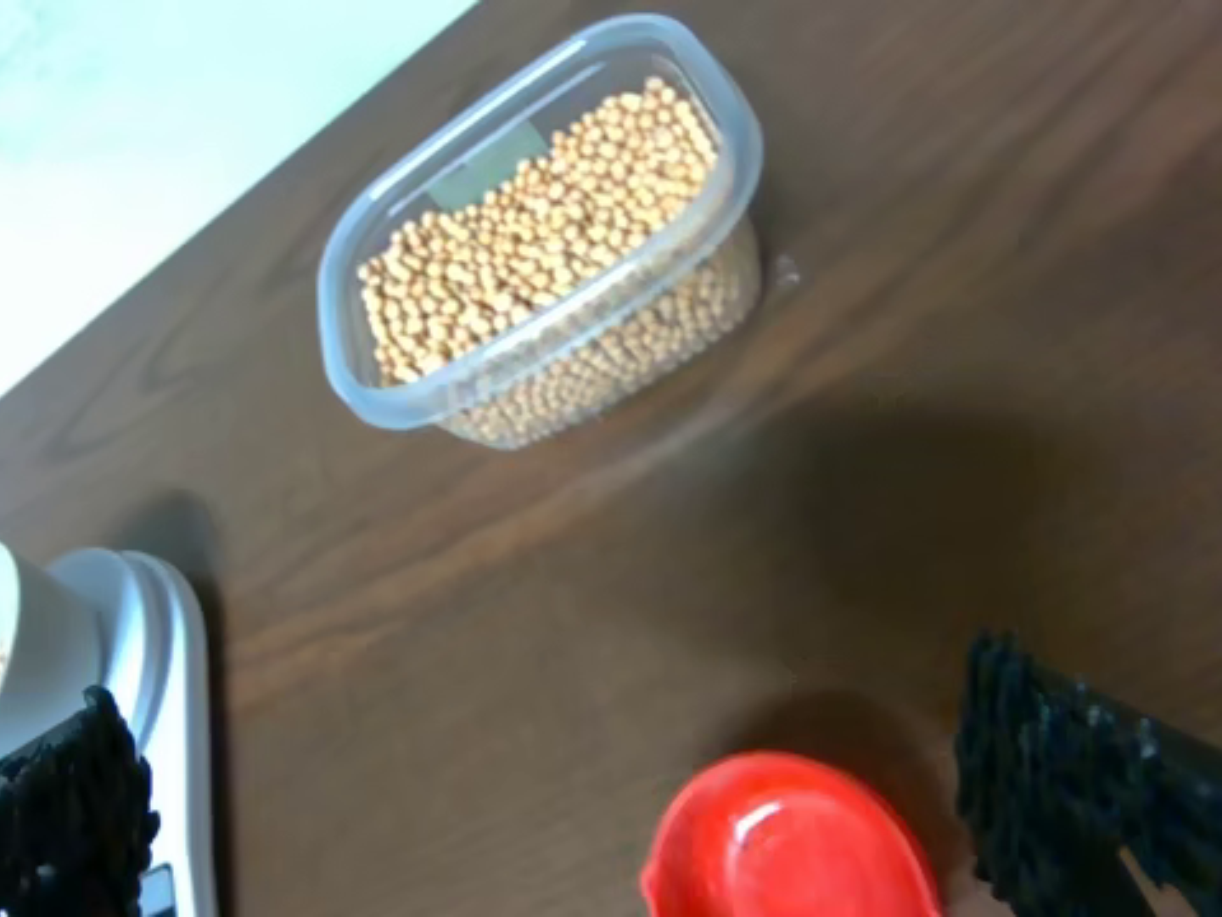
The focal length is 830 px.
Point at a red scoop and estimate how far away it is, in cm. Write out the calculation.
Pixel: (780, 841)
Endpoints: (658, 834), (910, 834)
Apparent size = 910 − 658 = 252 px
Physical size ≈ 5.7 cm
Distance from the camera = focal length × physical size ÷ apparent size = 830 × 5.7 ÷ 252 = 18.8 cm
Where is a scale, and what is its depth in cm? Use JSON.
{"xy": [131, 584], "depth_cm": 35.9}
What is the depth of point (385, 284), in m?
0.316
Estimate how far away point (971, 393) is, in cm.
24.0
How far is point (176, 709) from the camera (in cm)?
33.4
